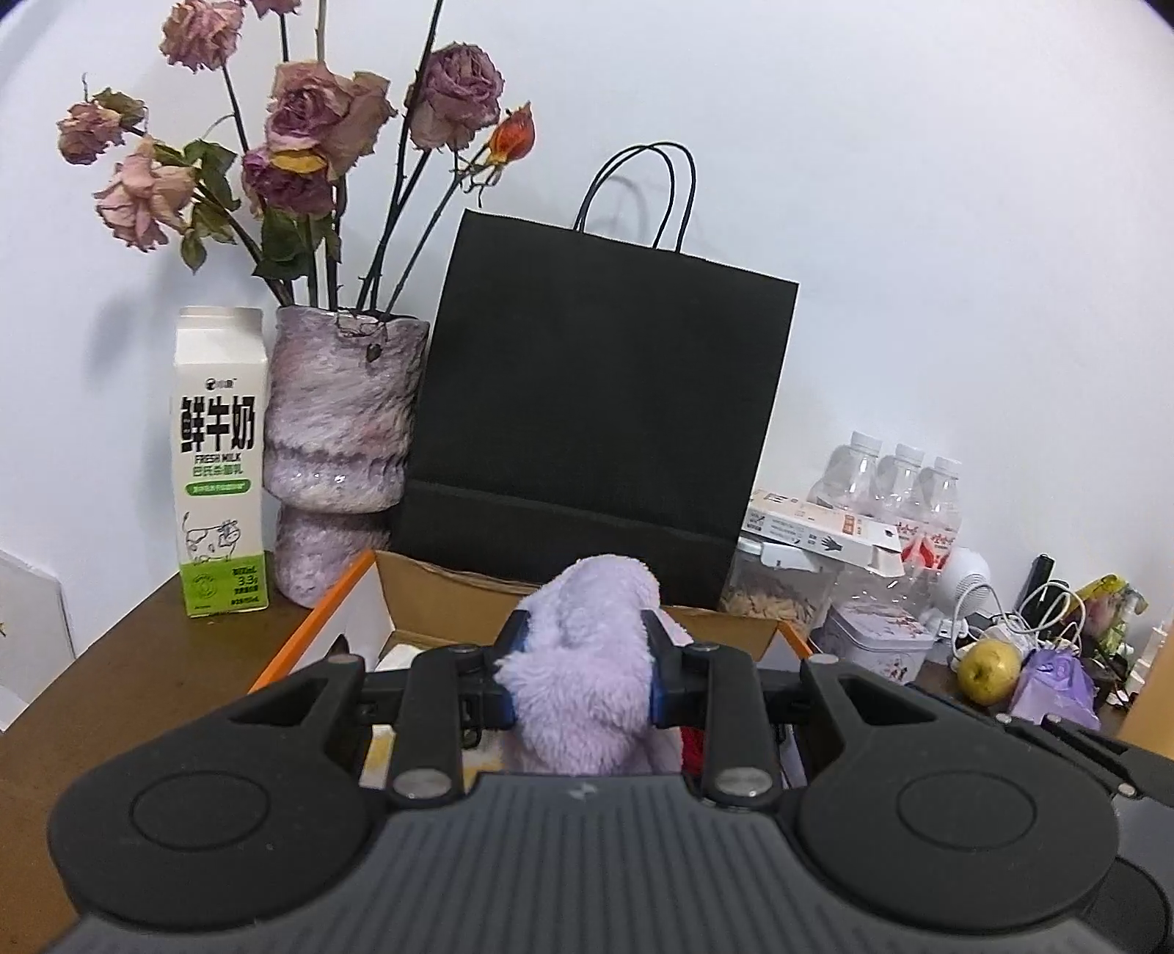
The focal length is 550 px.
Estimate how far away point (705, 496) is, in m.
0.396
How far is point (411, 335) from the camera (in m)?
0.370
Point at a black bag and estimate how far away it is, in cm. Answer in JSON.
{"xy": [599, 412], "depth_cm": 38.2}
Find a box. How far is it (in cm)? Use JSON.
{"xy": [441, 588], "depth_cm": 38.9}
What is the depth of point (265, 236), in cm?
31.7
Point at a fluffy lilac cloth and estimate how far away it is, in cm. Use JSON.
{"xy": [588, 661], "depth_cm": 11.2}
